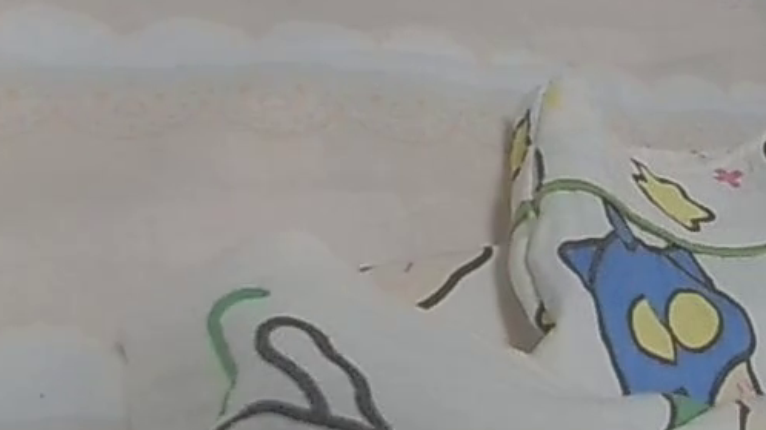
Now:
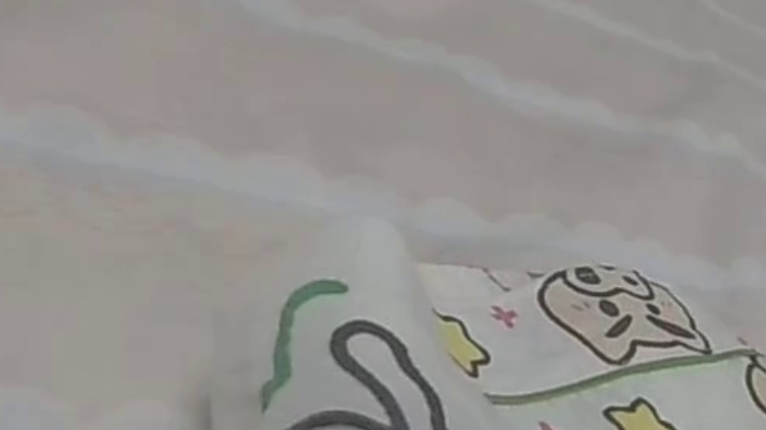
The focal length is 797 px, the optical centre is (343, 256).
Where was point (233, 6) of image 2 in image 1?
out of view
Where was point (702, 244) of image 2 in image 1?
out of view
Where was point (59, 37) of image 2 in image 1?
out of view
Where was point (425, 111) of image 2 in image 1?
out of view
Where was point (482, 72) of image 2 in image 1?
out of view
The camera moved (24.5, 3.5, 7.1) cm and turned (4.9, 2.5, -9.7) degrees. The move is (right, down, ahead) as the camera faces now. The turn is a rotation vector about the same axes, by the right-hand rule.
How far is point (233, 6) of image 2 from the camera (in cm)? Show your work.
Match in image 1: out of view, so can't triangulate
Depth by eye ≈ 24.8 cm
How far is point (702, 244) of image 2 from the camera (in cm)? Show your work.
Match in image 1: out of view, so can't triangulate
Depth by eye ≈ 29.7 cm
